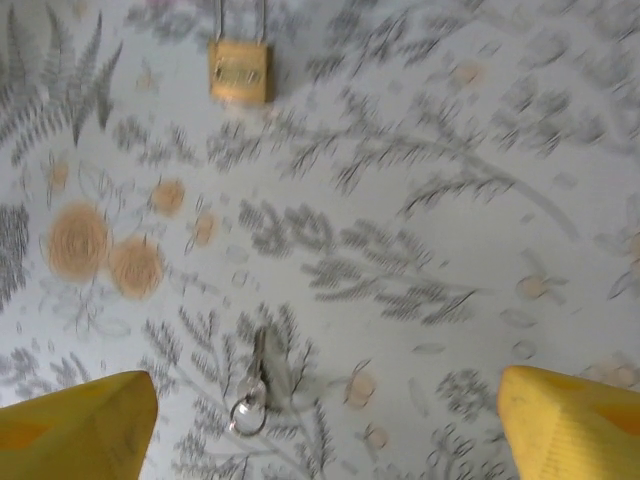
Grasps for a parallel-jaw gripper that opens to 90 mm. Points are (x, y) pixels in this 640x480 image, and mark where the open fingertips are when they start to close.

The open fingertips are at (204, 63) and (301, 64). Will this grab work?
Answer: Yes

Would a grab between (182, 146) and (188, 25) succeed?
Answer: No

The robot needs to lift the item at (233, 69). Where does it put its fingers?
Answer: [[237, 126], [256, 39]]

